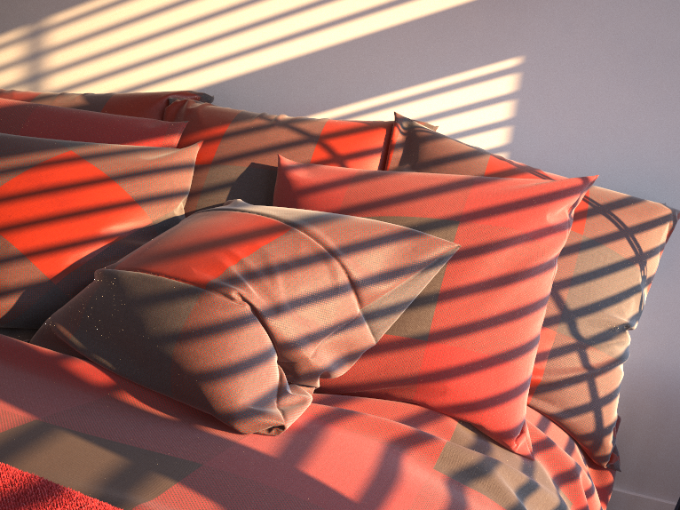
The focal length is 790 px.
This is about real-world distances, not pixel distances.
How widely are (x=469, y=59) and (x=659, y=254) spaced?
73cm

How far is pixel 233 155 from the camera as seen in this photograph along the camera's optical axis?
6.68 ft

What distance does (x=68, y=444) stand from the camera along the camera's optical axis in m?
1.09

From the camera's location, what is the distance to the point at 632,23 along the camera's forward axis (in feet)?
6.65

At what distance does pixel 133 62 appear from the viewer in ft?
8.28

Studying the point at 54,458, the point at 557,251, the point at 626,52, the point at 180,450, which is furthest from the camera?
the point at 626,52

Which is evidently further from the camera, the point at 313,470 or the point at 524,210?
the point at 524,210

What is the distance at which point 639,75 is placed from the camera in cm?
204

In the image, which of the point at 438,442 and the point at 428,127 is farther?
the point at 428,127

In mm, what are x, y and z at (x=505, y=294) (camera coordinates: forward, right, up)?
(1506, 319, -76)

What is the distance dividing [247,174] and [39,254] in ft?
1.80

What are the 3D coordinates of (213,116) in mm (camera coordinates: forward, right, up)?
(2153, -341, 372)

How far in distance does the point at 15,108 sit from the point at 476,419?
144 centimetres

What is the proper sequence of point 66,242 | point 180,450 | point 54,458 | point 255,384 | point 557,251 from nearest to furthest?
point 54,458 → point 180,450 → point 255,384 → point 557,251 → point 66,242

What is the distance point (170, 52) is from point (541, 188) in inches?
53.4

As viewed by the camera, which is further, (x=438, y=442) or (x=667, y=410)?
(x=667, y=410)

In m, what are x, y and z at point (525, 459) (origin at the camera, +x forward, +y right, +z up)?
(1.45, 0.35, -0.38)

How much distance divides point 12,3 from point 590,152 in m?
1.90

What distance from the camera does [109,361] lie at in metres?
1.37

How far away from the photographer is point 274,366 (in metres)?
1.32

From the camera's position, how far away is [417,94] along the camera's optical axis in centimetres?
224

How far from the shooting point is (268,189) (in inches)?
77.3

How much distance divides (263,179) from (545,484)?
1009 millimetres
